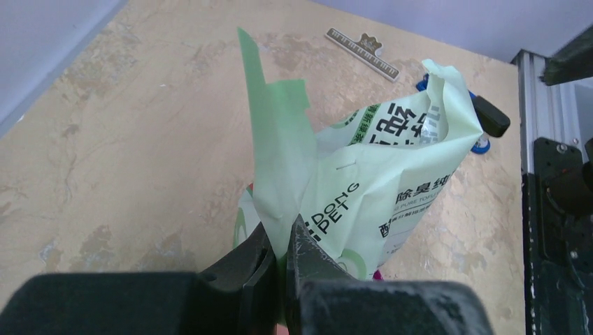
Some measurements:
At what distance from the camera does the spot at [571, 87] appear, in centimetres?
53.9

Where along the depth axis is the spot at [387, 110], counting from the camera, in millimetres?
246

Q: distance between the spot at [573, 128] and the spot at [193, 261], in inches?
24.5

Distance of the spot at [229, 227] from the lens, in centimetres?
36.9

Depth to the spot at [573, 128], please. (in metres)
0.496

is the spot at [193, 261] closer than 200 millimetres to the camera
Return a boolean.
false

